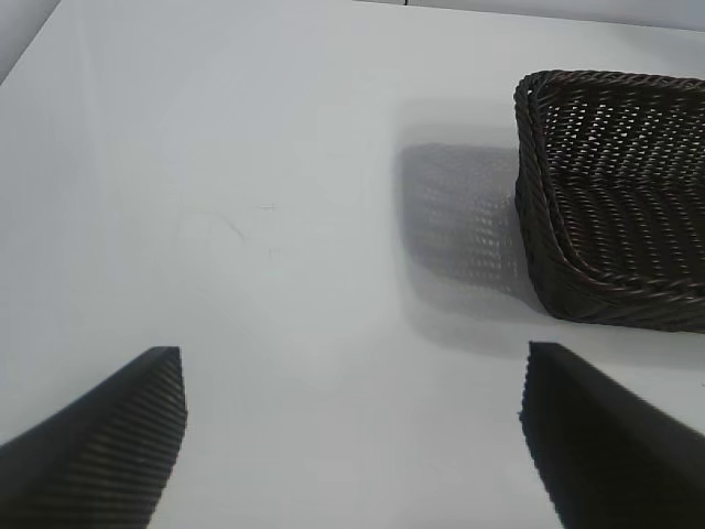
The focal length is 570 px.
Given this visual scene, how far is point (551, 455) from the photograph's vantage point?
11.5 centimetres

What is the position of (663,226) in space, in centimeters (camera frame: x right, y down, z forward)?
(24.5, -1.9, 46.1)

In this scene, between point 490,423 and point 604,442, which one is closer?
point 604,442

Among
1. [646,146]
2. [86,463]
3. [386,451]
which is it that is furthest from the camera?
[646,146]

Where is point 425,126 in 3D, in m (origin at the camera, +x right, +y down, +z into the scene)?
(0.063, -0.117, 0.537)

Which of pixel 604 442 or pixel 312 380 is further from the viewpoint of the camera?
pixel 312 380

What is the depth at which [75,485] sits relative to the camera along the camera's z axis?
6.6 cm

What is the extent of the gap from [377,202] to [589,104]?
0.180 m

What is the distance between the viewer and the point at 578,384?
106 millimetres

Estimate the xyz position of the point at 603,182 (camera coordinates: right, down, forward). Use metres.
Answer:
(0.209, -0.058, 0.491)

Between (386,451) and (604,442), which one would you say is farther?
(386,451)

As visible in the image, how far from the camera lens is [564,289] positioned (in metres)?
0.363

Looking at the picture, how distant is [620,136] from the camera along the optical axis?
1.504 feet

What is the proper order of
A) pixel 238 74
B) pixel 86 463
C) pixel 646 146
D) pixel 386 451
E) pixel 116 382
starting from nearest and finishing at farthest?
pixel 86 463
pixel 116 382
pixel 386 451
pixel 646 146
pixel 238 74

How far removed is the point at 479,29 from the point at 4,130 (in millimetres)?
486

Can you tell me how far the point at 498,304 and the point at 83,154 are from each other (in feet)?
1.177

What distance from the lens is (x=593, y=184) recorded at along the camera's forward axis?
0.491m

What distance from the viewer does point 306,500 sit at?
0.325m

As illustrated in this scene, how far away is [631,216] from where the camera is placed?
0.467 metres

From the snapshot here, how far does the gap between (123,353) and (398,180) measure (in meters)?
0.256

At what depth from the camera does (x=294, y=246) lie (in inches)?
17.24

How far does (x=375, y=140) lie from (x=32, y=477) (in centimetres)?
47.4

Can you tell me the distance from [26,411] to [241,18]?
44.9 cm
